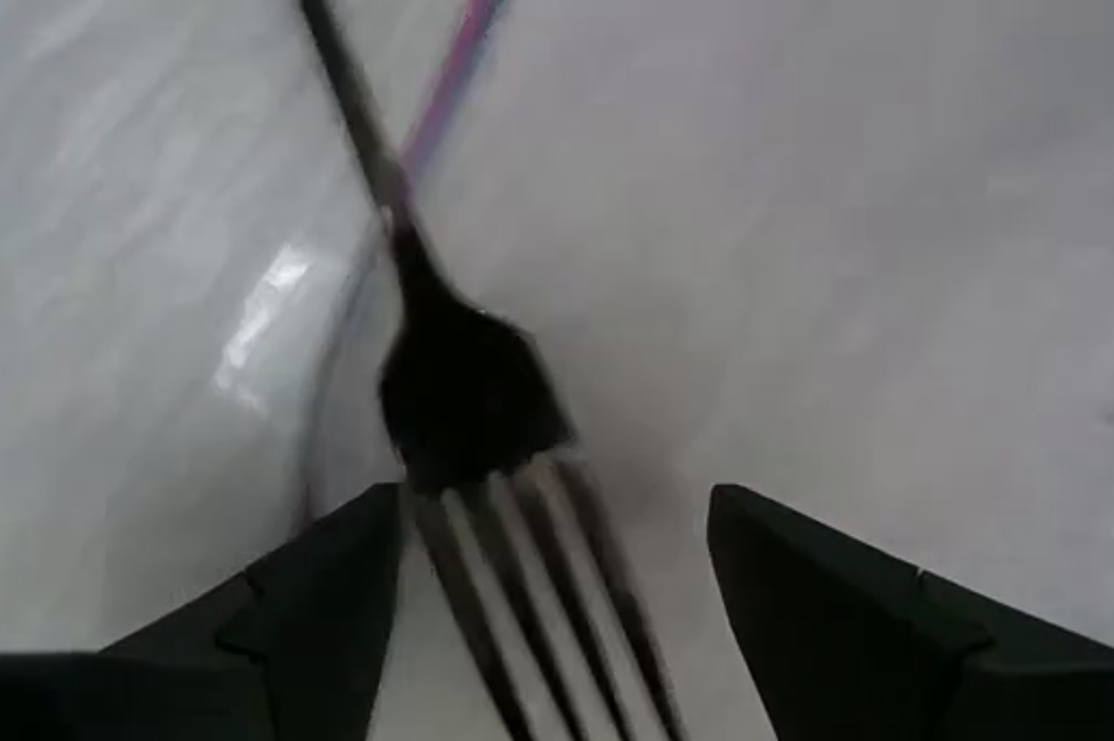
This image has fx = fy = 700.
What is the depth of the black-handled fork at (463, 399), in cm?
11.5
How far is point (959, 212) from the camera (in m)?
0.131
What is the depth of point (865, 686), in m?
0.069
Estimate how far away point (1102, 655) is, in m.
0.058
